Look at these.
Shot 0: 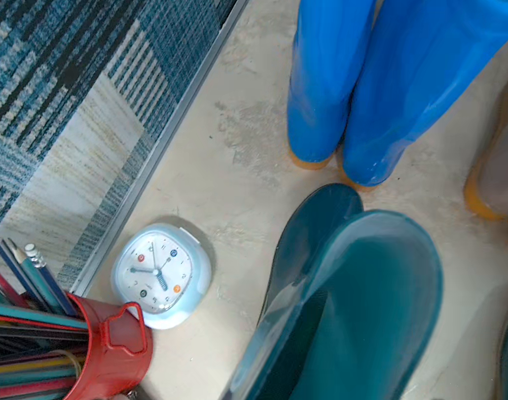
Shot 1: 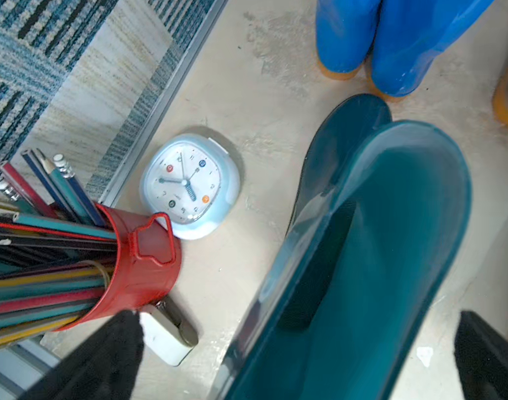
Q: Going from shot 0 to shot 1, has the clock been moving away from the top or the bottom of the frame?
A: the bottom
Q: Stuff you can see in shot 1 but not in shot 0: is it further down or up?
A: down
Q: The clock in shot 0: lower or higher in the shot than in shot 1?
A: lower
